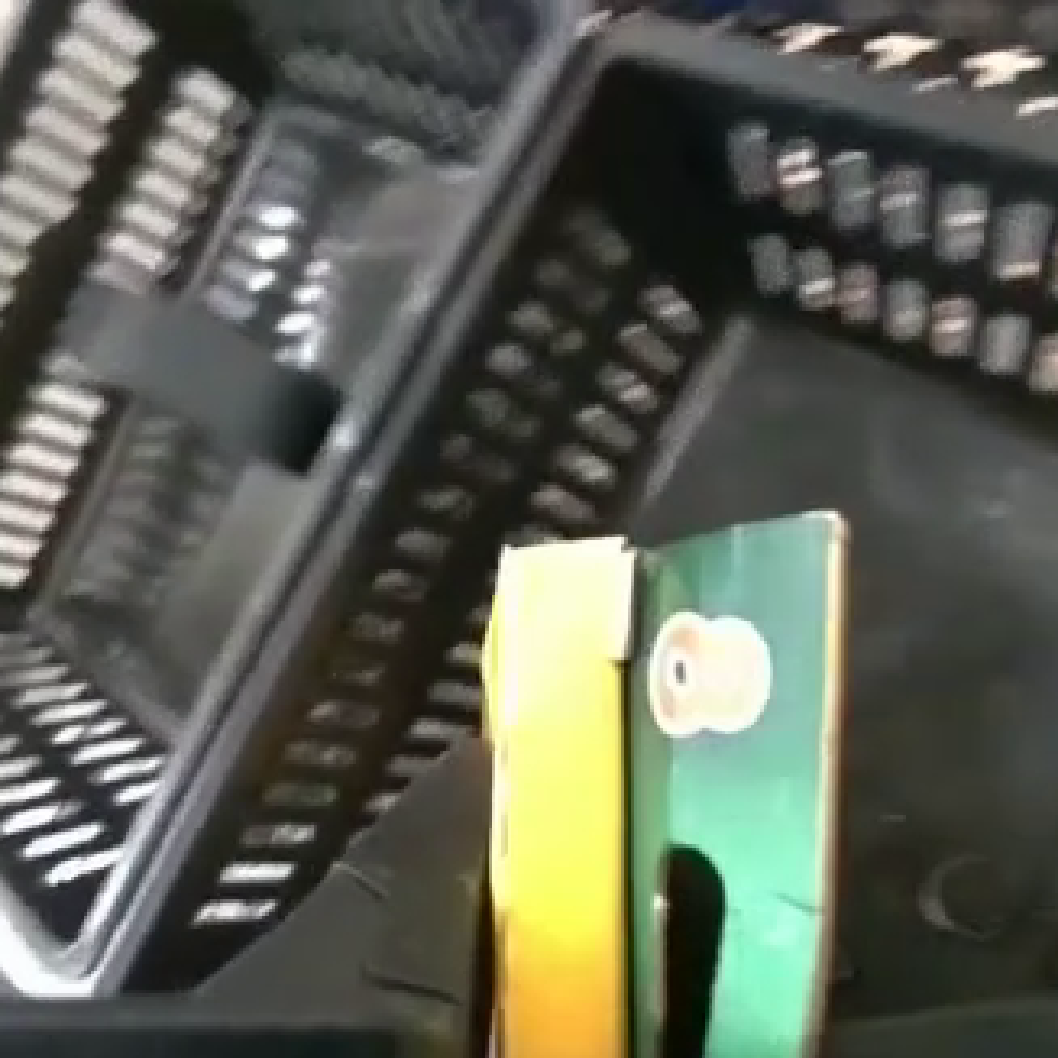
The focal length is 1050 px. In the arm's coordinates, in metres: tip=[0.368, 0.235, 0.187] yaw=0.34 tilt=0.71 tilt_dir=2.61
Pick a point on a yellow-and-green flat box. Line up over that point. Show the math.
Yellow-and-green flat box: pixel (664, 807)
Going straight down, the gripper lands at: (713, 775)
Gap right in the image ≈ 0.025 m (measured in the arm's xy plane; from this camera angle, the point appears left of the landing spot)
Gap up in the image ≈ -0.002 m
Image right, in the arm's axes = (cos(yaw), sin(yaw)) = (cos(0.34), sin(0.34)) = (0.943, 0.333)
Image up, in the arm's axes = (-sin(yaw), cos(yaw)) = (-0.333, 0.943)
Move = gap right * image right + gap up * image up = 0.025 * (0.943, 0.333) + (-0.002) * (-0.333, 0.943) = (0.024, 0.006) m
Target = tip + move = (0.368, 0.235) + (0.024, 0.006) = (0.392, 0.241) m
Length of the move = sqrt(0.024^2 + 0.006^2) = 0.025 m
Lined up to begin with (within 0.02 m)? 0.025 >= 0.02, so no
